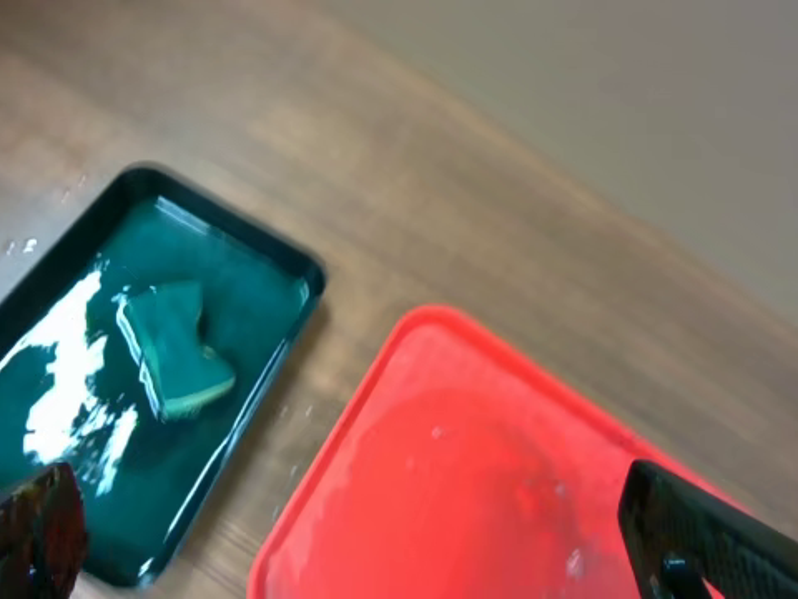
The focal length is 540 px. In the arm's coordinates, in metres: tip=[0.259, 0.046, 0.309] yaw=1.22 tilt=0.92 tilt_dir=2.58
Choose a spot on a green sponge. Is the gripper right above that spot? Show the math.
Green sponge: at (183, 375)
Where the gripper would land: (225, 536)
Error right in the picture ≈ -0.043 m
Error up in the picture ≈ 0.105 m
Picture right, in the arm's axes = (cos(yaw), sin(yaw)) = (cos(1.22), sin(1.22)) = (0.344, 0.939)
Picture up, in the arm's axes = (-sin(yaw), cos(yaw)) = (-0.939, 0.344)
Move = error right × picture right + error up × picture up = -0.043 × (0.344, 0.939) + 0.105 × (-0.939, 0.344) = (-0.113, -0.004) m
Goal = tip + move = (0.259, 0.046) + (-0.113, -0.004) = (0.146, 0.042) m
Length of the move = √((-0.113)² + (-0.004)²) = 0.113 m
Lined up (within 0.02 m)? 0.113 ≥ 0.02, so no
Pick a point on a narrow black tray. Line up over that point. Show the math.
Narrow black tray: at (32, 400)
Where the gripper would land: (225, 536)
Error right in the picture ≈ -0.143 m
Error up in the picture ≈ 0.084 m
Picture right, in the arm's axes = (cos(yaw), sin(yaw)) = (cos(1.22), sin(1.22)) = (0.344, 0.939)
Picture up, in the arm's axes = (-sin(yaw), cos(yaw)) = (-0.939, 0.344)
Move = error right × picture right + error up × picture up = -0.143 × (0.344, 0.939) + 0.084 × (-0.939, 0.344) = (-0.128, -0.105) m
Goal = tip + move = (0.259, 0.046) + (-0.128, -0.105) = (0.131, -0.059) m
Length of the move = √((-0.128)² + (-0.105)²) = 0.166 m
Lined up before the move (within 0.02 m)? 0.166 ≥ 0.02, so no
